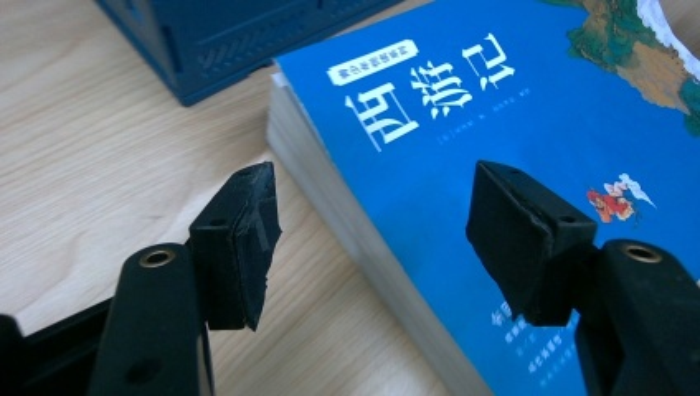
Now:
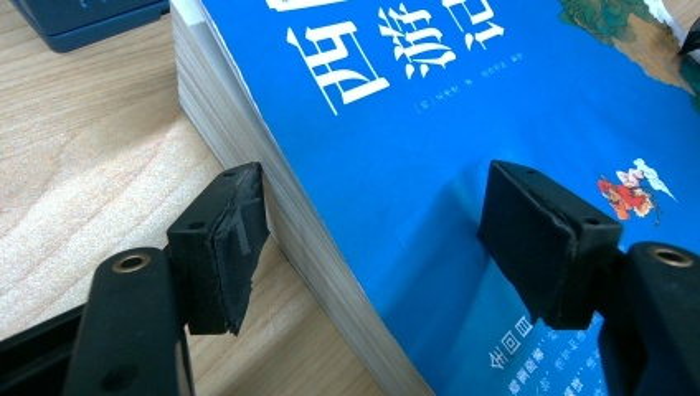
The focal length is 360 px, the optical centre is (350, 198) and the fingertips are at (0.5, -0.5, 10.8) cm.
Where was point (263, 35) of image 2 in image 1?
[330, 103]
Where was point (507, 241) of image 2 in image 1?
[491, 240]
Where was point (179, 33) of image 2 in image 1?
[275, 97]
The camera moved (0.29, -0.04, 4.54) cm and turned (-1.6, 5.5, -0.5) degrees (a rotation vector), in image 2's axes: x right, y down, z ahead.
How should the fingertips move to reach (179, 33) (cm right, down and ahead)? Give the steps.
In image 1: (275, 97)
Lens distortion: small
Without the rotation = (275, 97) rotated by (1.6, -5.5, 0.5) degrees = (238, 83)
Disparity in x = 238 - 179 = 59 px
Pixels from centre = 238 - 350 = -112 px
Depth = (focal length × move right - pixels from centre × move ahead) / disparity = (360 × 0.29 - (-112) × 4.54) / 59 = (104.4 - (-508.48)) / 59 = 612.88 / 59 = 10.4 cm
Right of the camera = (x - centre x) × depth / focal length = (179 - 350) × 10.4 / 360 = -4.9 cm
Down from the camera = (y - centre y) × depth / focal length = (33 - 198) × 10.4 / 360 = -4.8 cm
Offset = (right, down, depth) - fingertips = (-4.9, -4.8, 10.4) - (0.5, -0.5, 10.8) = (-5.4, -4.3, -0.4) cm
If I closed now, would that point be between the fingertips? no
